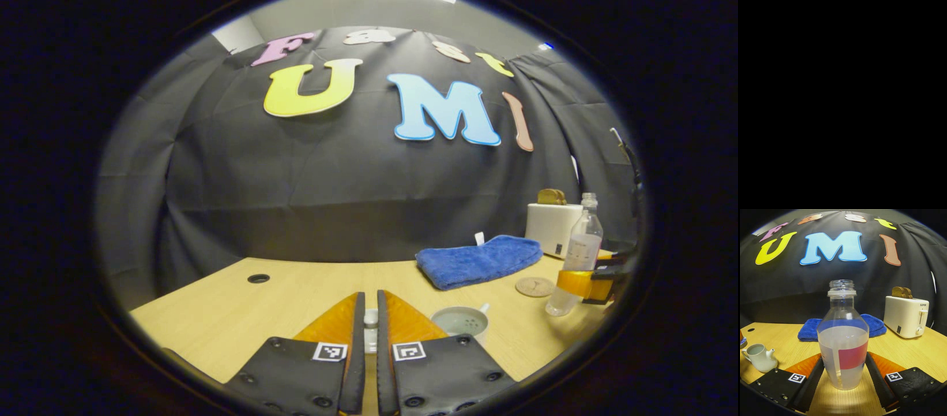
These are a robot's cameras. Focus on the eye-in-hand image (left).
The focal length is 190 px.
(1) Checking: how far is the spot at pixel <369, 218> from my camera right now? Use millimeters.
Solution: Looks like 492 millimeters.
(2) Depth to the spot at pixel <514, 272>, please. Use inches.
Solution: About 12.5 inches.
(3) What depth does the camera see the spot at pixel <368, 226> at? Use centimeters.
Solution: Around 49.4 centimeters.
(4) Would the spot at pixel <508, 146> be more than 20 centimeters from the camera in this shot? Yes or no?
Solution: Yes
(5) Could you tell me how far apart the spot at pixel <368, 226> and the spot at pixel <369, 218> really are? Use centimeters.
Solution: I'd say 2.5 centimeters.
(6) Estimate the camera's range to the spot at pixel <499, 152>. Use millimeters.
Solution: Depth: 478 millimeters.
